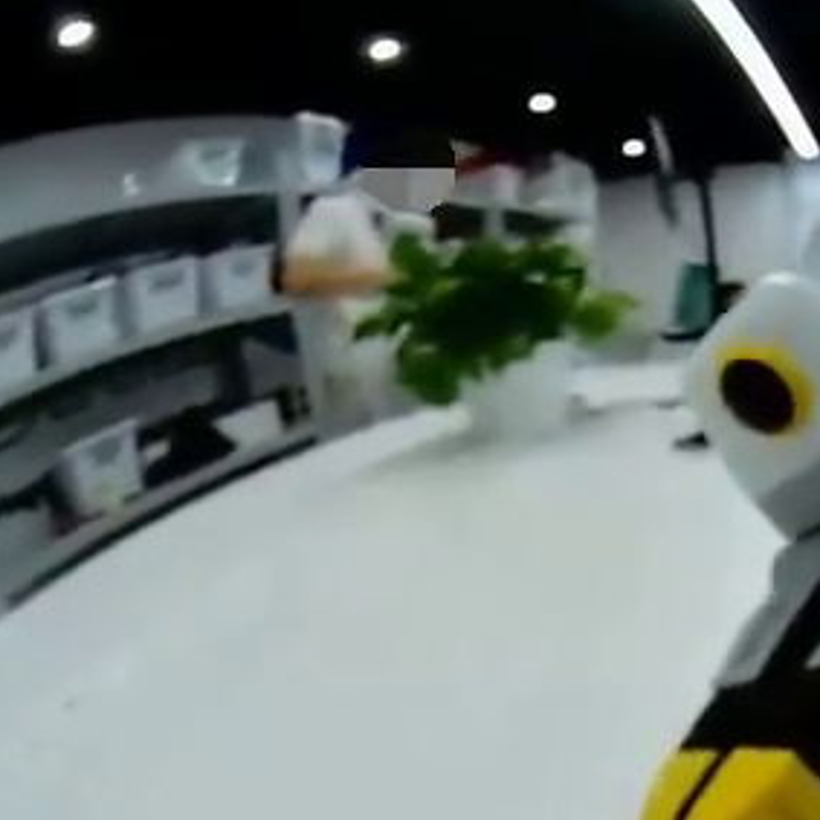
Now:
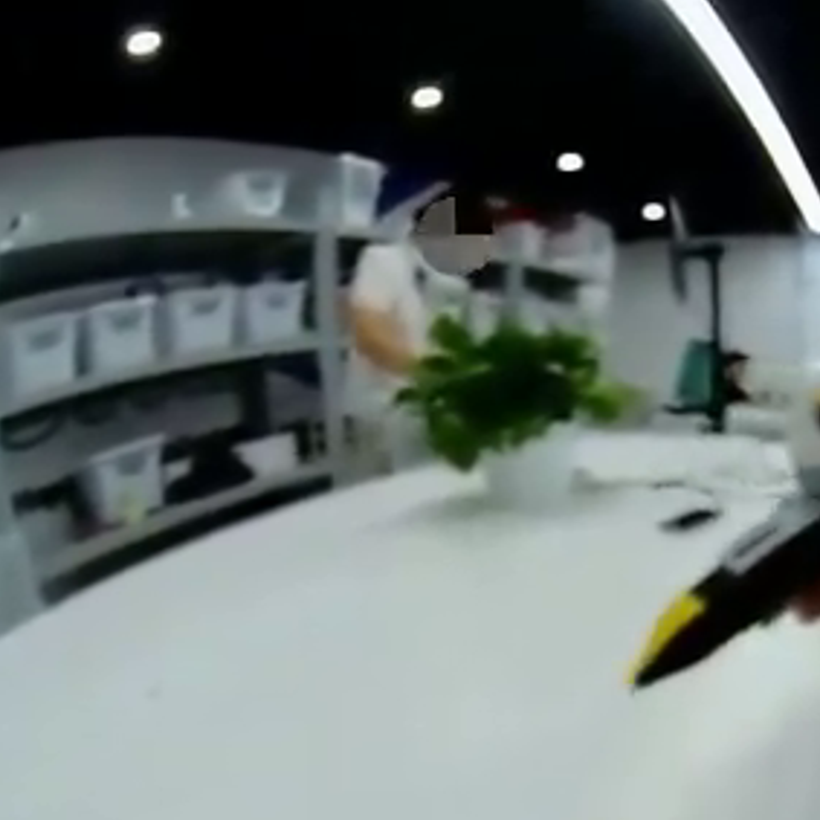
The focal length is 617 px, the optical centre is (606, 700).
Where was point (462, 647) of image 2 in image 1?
[428, 608]
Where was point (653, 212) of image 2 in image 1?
[634, 148]
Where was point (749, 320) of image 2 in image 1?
[742, 247]
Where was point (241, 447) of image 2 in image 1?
[221, 421]
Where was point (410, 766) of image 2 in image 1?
[342, 795]
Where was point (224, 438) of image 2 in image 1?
[203, 414]
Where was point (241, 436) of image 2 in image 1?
[221, 409]
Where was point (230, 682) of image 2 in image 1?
[152, 682]
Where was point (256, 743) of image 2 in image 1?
[162, 767]
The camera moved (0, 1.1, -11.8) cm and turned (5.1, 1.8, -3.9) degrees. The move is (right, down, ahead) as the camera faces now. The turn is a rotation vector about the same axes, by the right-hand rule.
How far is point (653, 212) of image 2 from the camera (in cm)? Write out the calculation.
Same point in image 1: (634, 148)
Lens distortion: too large to triangulate
Depth: about 390.7 cm
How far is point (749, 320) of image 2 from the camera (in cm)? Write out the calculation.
Same point in image 1: (742, 247)
Lens distortion: too large to triangulate
Depth: about 420.2 cm
